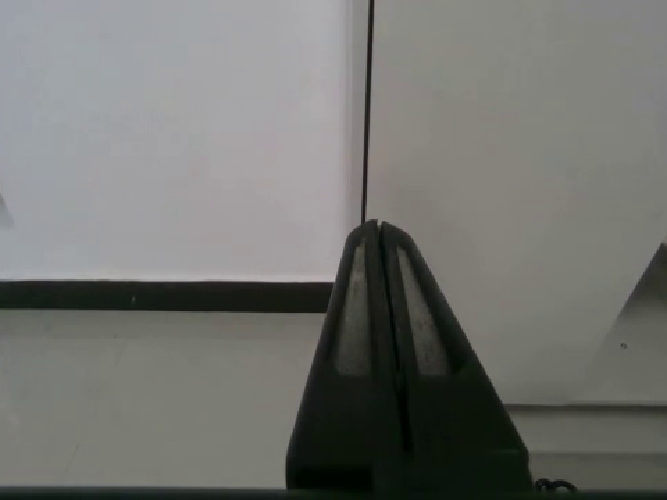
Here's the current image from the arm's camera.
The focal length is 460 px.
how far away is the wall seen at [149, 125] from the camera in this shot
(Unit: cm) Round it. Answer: About 70 centimetres
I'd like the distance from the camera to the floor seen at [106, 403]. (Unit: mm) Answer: About 803 millimetres
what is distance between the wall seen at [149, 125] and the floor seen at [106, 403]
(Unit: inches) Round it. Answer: About 19 inches
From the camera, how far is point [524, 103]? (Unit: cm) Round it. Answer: About 33 centimetres
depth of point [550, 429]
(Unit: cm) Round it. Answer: About 73 centimetres
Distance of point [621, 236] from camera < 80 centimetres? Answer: Yes
